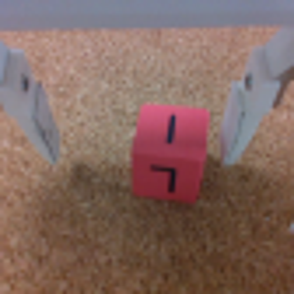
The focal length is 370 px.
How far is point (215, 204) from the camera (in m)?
0.191
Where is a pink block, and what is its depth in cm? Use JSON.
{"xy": [169, 152], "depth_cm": 16.5}
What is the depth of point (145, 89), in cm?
25.2
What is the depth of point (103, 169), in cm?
20.5
